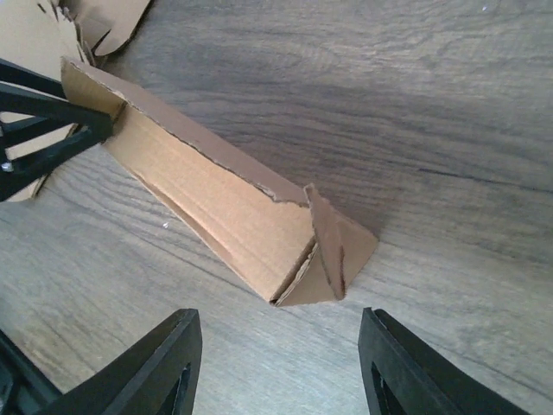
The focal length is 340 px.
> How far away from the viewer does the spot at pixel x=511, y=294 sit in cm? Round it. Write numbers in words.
nineteen centimetres
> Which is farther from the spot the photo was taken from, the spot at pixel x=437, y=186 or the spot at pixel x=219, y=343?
the spot at pixel x=219, y=343
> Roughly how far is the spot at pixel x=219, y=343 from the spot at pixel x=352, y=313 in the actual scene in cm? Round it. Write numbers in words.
eleven centimetres
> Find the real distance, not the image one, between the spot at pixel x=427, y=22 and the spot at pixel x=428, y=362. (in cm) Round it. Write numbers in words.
twenty-six centimetres
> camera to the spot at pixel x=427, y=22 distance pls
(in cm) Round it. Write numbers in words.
twenty-four centimetres
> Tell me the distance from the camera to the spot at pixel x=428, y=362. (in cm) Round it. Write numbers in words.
six centimetres
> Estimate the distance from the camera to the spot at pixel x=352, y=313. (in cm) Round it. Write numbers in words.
twenty-three centimetres
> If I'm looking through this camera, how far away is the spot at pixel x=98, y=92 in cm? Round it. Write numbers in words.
twenty-two centimetres
